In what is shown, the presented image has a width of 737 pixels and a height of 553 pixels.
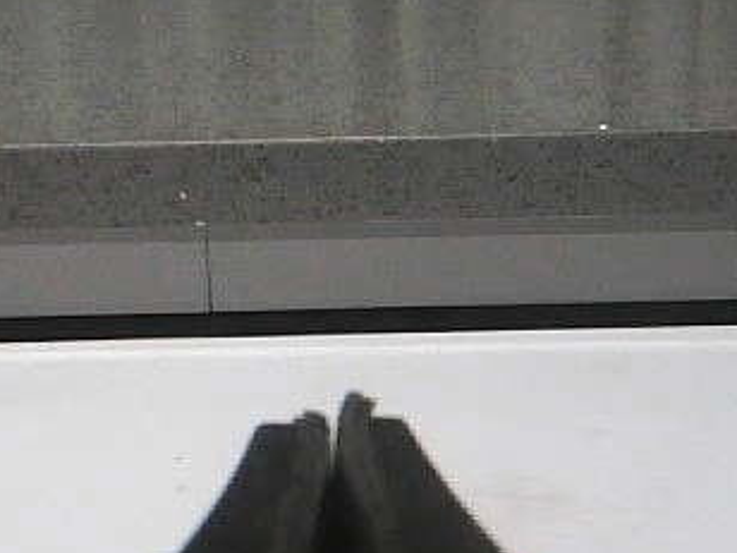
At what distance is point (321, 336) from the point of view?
0.541 meters

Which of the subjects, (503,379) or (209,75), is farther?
(209,75)

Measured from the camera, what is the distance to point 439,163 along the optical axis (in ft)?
1.652

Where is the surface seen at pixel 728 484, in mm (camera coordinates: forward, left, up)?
(437, -130, -75)

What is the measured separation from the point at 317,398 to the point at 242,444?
4.3cm

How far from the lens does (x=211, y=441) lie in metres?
0.467

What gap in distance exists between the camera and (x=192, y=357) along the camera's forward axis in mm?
525

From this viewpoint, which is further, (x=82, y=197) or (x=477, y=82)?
(x=477, y=82)

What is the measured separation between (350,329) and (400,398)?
0.067 metres

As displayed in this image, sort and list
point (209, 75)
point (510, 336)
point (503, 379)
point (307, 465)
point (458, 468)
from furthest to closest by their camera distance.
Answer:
point (209, 75) → point (510, 336) → point (503, 379) → point (458, 468) → point (307, 465)

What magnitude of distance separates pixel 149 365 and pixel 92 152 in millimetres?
98

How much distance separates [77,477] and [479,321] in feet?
0.660

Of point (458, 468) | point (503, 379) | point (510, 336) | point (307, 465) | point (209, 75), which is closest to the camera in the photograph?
point (307, 465)

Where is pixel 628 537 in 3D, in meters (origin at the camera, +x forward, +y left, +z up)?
(0.412, -0.089, -0.089)

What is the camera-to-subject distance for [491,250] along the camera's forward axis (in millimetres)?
535

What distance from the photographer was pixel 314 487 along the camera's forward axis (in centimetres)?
10.9

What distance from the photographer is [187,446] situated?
46.4 centimetres

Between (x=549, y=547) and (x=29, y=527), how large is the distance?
0.182 metres

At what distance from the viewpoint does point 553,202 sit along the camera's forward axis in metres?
0.512

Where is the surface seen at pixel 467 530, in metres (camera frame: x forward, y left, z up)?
(0.097, -0.008, -0.021)

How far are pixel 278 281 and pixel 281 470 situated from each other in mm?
432

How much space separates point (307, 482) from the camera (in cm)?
10.9

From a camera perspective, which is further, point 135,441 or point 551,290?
point 551,290
